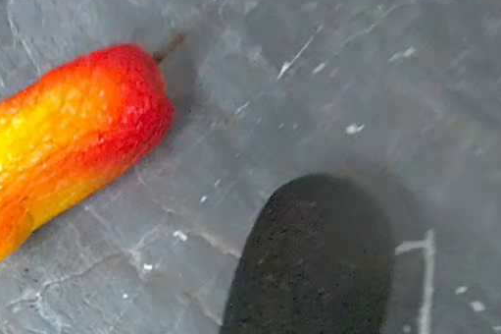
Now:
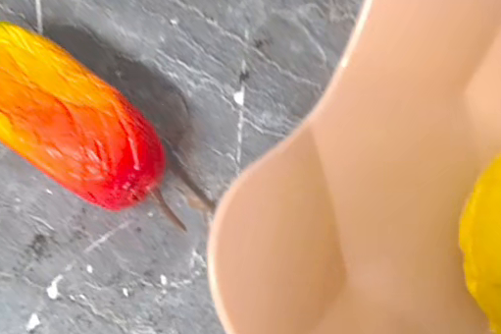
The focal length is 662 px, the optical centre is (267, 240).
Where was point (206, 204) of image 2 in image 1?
out of view
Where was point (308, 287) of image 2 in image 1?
out of view
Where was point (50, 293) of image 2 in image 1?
out of view
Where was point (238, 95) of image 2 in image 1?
out of view
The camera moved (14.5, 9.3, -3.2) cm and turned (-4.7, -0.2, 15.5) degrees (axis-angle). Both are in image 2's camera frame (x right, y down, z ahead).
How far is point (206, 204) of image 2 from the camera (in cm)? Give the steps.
In image 1: out of view, so can't triangulate
Depth by eye ~ 23.7 cm
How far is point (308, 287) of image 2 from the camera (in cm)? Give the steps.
In image 1: out of view, so can't triangulate
Depth by eye ~ 18.4 cm
